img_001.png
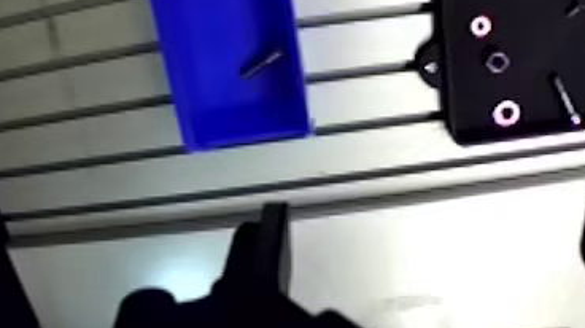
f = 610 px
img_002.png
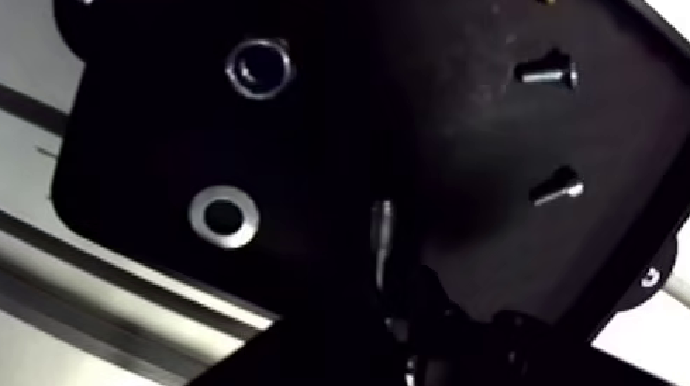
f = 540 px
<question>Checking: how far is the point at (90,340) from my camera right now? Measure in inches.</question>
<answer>8 inches.</answer>
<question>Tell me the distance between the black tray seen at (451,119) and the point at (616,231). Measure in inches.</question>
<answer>I'd say 3 inches.</answer>
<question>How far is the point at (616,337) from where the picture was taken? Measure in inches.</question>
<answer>Roughly 8 inches.</answer>
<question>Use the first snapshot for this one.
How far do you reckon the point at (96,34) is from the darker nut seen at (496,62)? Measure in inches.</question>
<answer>I get 14 inches.</answer>
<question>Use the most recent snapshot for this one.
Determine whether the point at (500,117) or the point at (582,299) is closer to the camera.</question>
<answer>The point at (500,117), it seems.</answer>
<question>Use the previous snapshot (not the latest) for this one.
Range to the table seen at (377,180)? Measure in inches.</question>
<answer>I'd say 23 inches.</answer>
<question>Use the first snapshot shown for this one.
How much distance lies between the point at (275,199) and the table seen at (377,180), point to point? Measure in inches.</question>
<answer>Close to 4 inches.</answer>
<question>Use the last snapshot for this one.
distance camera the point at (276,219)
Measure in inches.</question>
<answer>It's roughly 7 inches from the lens.</answer>
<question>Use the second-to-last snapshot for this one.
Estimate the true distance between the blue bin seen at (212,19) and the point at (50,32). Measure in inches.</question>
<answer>About 6 inches.</answer>
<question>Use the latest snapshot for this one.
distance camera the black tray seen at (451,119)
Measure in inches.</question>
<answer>Estimated at 7 inches.</answer>
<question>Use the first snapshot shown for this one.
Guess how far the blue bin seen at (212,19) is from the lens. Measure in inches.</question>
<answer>20 inches, roughly.</answer>
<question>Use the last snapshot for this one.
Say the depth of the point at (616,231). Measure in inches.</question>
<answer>About 7 inches from the camera.</answer>
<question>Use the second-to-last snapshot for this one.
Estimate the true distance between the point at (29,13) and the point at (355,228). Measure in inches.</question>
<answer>I get 14 inches.</answer>
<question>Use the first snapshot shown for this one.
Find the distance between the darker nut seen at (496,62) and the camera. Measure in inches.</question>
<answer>Estimated at 20 inches.</answer>
